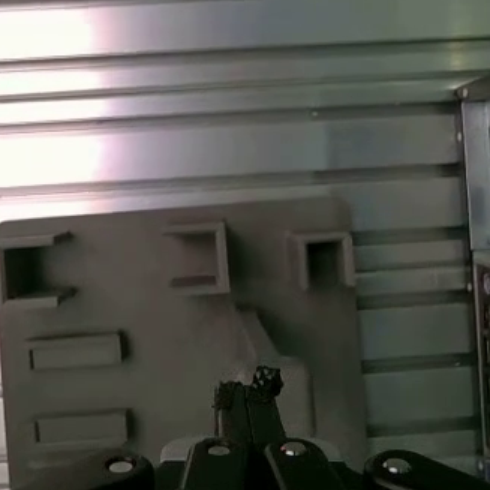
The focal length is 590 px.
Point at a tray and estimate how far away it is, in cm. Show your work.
Pixel: (135, 319)
Edges: (0, 354), (360, 330)
Span in pixels = √((360 − 0)² + (354 − 330)²) = 361 px
Actual span ≈ 21.9 cm
Depth = focal length × actual span / span in pixels = 590 × 21.9 / 361 = 35.8 cm
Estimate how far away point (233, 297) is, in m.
0.36
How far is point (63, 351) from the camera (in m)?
0.35
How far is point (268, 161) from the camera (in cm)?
37.1
